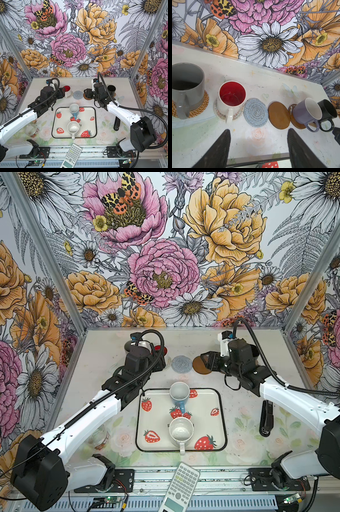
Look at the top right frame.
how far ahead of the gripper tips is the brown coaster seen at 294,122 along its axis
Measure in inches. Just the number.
9.4

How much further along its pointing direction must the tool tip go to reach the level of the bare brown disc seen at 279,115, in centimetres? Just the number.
23.8

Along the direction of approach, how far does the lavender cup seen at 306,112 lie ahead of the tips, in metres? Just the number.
0.217

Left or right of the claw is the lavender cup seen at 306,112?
right

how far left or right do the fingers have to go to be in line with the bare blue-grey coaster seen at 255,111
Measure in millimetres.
12 left

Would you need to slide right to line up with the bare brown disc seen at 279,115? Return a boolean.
true

